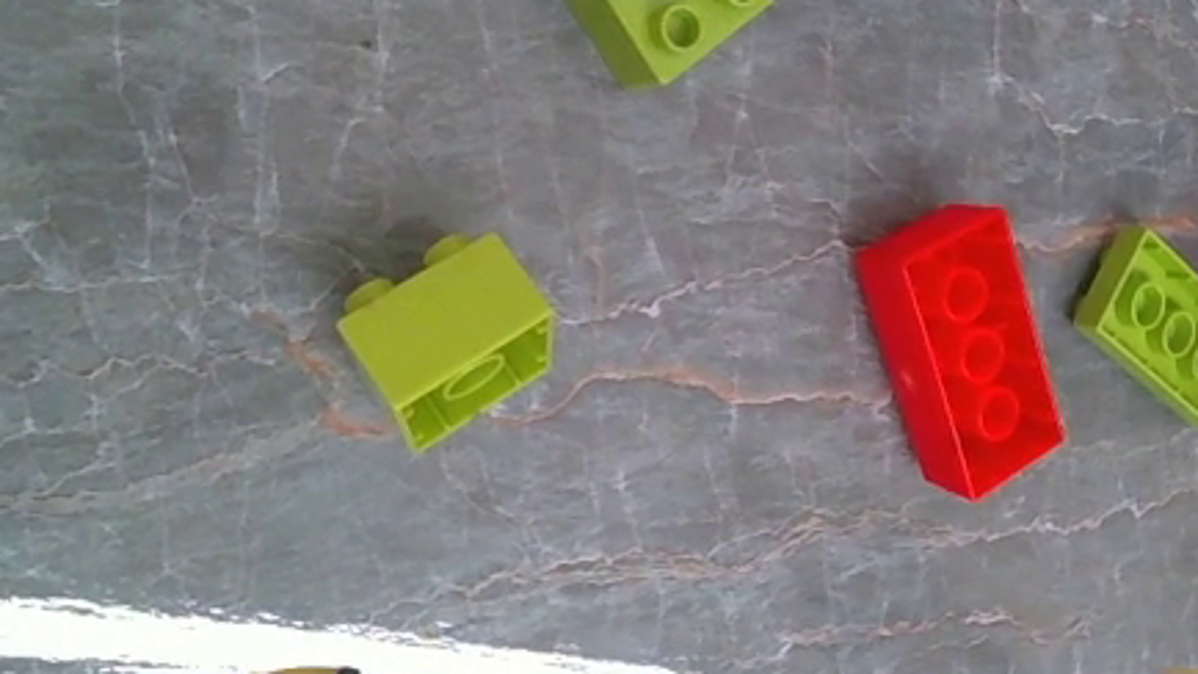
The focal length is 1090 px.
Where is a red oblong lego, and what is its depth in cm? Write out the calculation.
Position in the image: (942, 280)
Edge pixels: (924, 218), (1001, 480)
Span in the image = √((1001 - 924)² + (480 - 218)²) = 273 px
Actual span ≈ 6.6 cm
Depth = focal length · actual span / span in the image = 1090 · 6.6 / 273 = 26.4 cm
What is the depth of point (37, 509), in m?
0.187
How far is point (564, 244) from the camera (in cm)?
22.6
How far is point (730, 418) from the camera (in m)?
0.251
